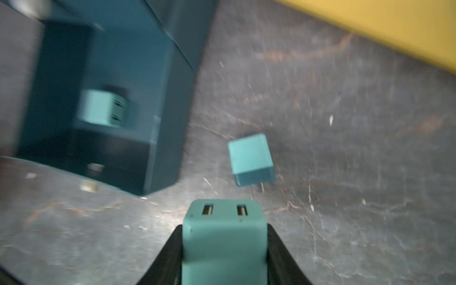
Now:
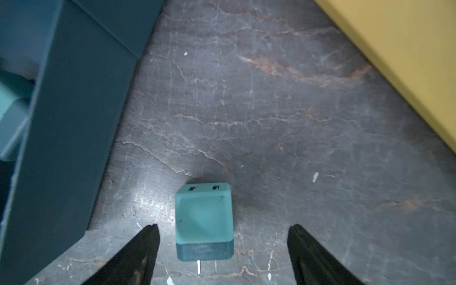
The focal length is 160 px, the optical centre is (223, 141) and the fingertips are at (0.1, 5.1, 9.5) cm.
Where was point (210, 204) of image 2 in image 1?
[252, 145]
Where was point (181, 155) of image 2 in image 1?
[227, 126]
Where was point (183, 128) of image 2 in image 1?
[226, 108]
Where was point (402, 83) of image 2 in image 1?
[382, 34]
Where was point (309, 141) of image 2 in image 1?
[318, 96]
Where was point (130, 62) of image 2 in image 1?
[191, 74]
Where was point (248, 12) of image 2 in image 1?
[256, 28]
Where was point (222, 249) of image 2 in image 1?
[266, 174]
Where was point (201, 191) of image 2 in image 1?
[245, 138]
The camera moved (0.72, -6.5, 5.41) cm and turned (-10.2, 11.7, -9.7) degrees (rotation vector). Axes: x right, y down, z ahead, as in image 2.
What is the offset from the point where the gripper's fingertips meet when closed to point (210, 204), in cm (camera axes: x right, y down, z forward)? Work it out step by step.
Match in image 1: (252, 145)
Lens distortion: small
With the camera's turn undone = (252, 145) rotated by (10.2, -11.7, 9.7) degrees = (221, 119)
Parallax in y = 119 - 204 = -85 px
Pixels from centre = 119 - 141 = -22 px
Depth = (focal length * move down - pixels from centre * move ahead) / parallax = (160 * (-6.5) - (-22) * 5.41) / (-85) = (-1040 - (-119.02)) / (-85) = -920.98 / (-85) = 10.8 cm
Right of the camera ≈ -0.9 cm
Down from the camera ≈ 4.0 cm
Offset = (right, down, depth) - fingertips = (-0.9, 4.0, 10.8) - (0.1, 5.1, 9.5) = (-1.0, -1.1, 1.3) cm
Between the fingers? no
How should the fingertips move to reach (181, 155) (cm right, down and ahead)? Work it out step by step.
Match in image 1: (227, 126)
Lens distortion: small
With the camera's turn undone = (227, 126) rotated by (10.2, -11.7, 9.7) degrees = (199, 94)
Parallax in y = 94 - 155 = -61 px
Pixels from centre = 94 - 141 = -47 px
Depth = (focal length * move down - pixels from centre * move ahead) / parallax = (160 * (-6.5) - (-47) * 5.41) / (-61) = (-1040 - (-254.27)) / (-61) = -785.73 / (-61) = 12.9 cm
Right of the camera = (x - centre x) * depth / focal length = (181 - 223) * 12.9 / 160 = -3.4 cm
Down from the camera = (y - centre y) * depth / focal length = (155 - 141) * 12.9 / 160 = 1.1 cm
Offset = (right, down, depth) - fingertips = (-3.4, 1.1, 12.9) - (0.1, 5.1, 9.5) = (-3.5, -4.0, 3.4) cm
Between the fingers? no
